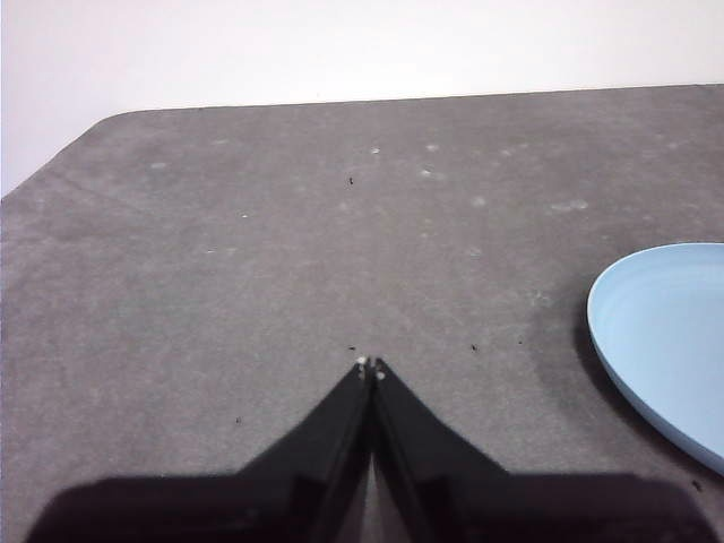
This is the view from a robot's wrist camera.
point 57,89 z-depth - 72.0 centimetres
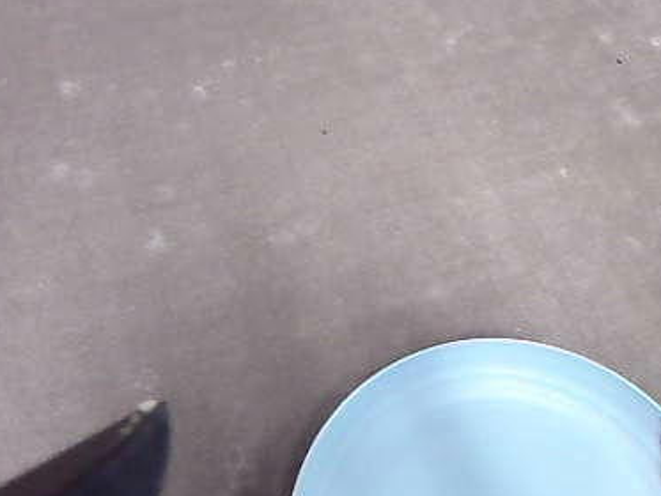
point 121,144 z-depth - 52.7 centimetres
